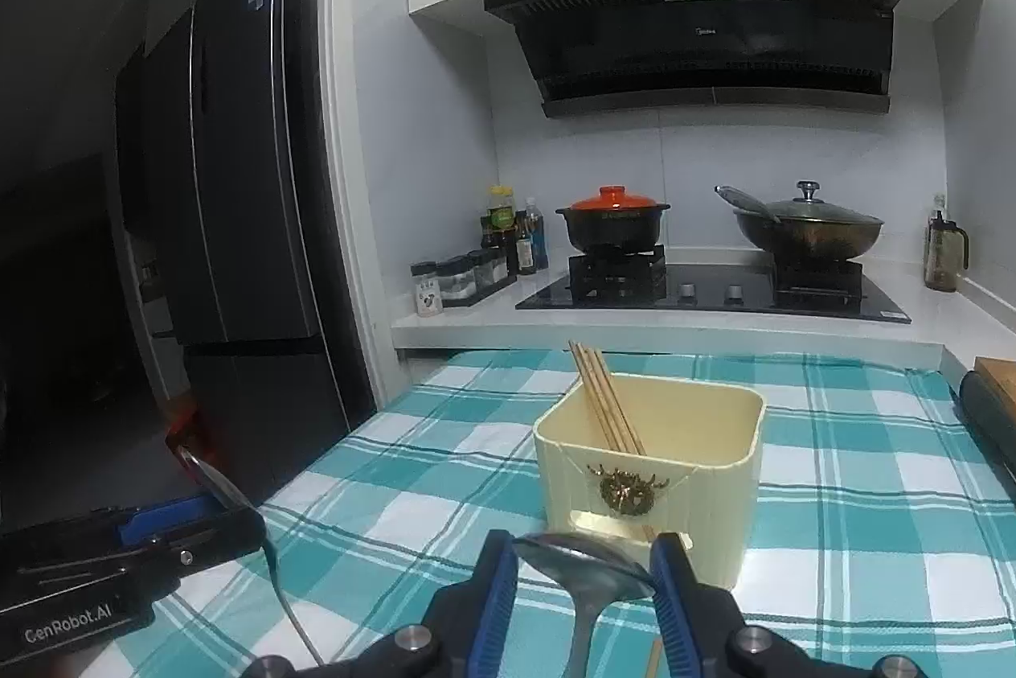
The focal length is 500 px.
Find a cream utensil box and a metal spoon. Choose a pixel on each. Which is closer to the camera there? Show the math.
Cream utensil box: at (694, 486), depth ≈ 30.6 cm
Metal spoon: at (600, 577), depth ≈ 12.1 cm
Comparison: 12.1 < 30.6
Answer: metal spoon
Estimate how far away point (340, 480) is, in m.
0.54
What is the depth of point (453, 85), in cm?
102.4
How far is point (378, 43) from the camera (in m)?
0.75
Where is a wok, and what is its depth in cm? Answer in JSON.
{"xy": [805, 228], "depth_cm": 78.5}
